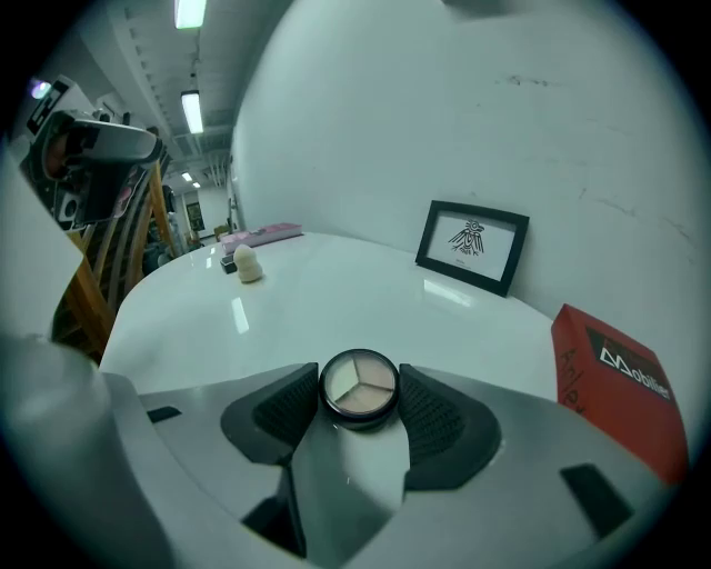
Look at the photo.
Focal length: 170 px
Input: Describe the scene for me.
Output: A gripper with dark fingertips is holding a small round case with three pale sections above a glossy white table. A few other things sit on the table near a white wall, and behind them on the left a room with ceiling lights stretches into the distance.
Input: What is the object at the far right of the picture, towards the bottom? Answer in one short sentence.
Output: It is a red box with a black label that has white lettering on it.
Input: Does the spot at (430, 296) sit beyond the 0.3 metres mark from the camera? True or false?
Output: False
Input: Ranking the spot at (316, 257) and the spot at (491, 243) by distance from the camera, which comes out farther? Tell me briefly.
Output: Farther: the spot at (316, 257)
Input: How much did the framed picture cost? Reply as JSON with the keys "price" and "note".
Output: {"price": null, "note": "The photo doesn't show what the framed picture cost."}
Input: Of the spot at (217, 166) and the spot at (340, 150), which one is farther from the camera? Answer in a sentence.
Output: The spot at (217, 166) is deeper.
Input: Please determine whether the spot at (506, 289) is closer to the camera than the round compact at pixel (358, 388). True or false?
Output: False
